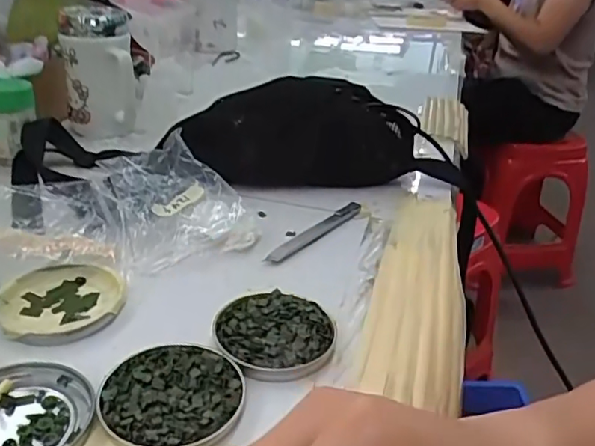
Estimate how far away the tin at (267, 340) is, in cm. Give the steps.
Opposite edges: (212, 335), (336, 335)
Real span ≈ 8.1 cm
Span in pixels = 336 - 212 = 124 px
Focal length ≈ 570 px
Depth = focal length · real span / span in pixels = 570 · 8.1 / 124 = 37.2 cm
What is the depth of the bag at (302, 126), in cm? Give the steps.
Opposite edges: (158, 142), (414, 142)
Real span ≈ 27.2 cm
Span in pixels = 414 - 158 = 256 px
Depth = focal length · real span / span in pixels = 570 · 27.2 / 256 = 60.6 cm
